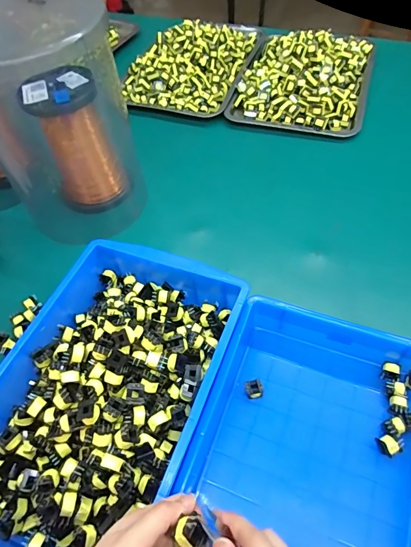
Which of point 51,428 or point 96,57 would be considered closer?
point 51,428

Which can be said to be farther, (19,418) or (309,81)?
(309,81)

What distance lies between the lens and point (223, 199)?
643 millimetres

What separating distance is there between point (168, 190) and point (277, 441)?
0.44 meters

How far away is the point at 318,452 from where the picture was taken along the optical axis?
1.336 feet

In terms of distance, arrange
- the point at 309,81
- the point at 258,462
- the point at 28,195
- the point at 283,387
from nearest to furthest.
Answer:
the point at 258,462, the point at 283,387, the point at 28,195, the point at 309,81

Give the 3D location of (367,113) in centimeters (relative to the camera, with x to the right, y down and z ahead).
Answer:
(32.8, -32.4, 74.5)

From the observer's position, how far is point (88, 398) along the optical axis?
0.36 m

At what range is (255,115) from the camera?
0.75 metres

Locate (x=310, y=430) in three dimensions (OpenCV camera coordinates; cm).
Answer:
(12.0, 18.0, 42.0)

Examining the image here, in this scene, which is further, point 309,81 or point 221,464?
point 309,81

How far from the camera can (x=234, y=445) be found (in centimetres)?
42.6

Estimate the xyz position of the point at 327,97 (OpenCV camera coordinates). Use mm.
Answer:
(239, -344, 717)

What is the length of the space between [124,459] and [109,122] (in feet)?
1.57

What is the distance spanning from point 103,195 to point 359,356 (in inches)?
19.53

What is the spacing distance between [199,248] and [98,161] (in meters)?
0.23

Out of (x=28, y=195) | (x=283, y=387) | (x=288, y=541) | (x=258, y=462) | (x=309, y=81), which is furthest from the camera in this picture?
(x=309, y=81)

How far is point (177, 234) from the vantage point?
25.33 inches

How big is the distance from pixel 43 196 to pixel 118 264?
20.4cm

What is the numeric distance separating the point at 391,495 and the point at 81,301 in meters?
0.43

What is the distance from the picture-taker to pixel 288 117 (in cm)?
73.8

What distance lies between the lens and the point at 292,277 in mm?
574

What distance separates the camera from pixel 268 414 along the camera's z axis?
43.9 centimetres
